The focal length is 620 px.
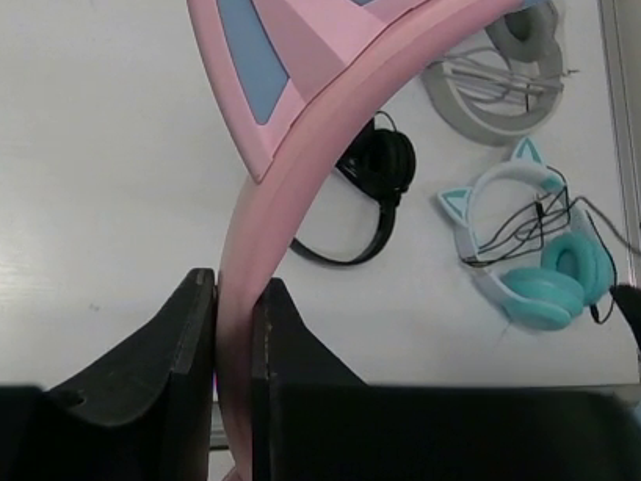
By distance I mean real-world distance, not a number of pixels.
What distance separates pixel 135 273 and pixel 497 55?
548mm

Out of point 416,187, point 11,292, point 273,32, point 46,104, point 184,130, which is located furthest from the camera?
point 416,187

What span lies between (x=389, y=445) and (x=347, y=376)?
52mm

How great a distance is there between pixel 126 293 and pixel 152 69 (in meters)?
0.22

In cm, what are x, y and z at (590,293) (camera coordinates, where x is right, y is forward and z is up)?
(30.4, 73.0, -6.0)

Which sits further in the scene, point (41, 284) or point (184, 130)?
point (184, 130)

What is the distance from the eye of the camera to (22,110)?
517 mm

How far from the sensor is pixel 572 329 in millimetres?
807

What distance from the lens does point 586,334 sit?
81.8 cm

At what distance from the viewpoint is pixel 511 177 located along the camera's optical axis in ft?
2.56

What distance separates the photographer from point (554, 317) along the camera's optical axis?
706mm

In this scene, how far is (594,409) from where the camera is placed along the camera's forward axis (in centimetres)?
3.8

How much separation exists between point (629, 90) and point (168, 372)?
3.416 ft

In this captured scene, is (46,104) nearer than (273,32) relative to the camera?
No

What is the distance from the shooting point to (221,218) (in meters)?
0.60

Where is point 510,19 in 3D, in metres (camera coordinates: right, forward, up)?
(0.236, 0.782, 0.277)

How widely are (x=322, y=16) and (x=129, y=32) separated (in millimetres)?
527

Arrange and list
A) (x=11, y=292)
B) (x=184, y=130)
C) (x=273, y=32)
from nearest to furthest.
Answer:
(x=273, y=32) → (x=11, y=292) → (x=184, y=130)

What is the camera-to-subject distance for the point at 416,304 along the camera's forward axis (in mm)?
694

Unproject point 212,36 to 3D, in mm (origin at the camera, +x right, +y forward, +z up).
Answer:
(-20, 109, 37)

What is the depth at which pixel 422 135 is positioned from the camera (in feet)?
2.40

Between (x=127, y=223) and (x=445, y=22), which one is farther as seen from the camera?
(x=127, y=223)

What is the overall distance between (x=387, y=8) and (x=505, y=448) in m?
0.09
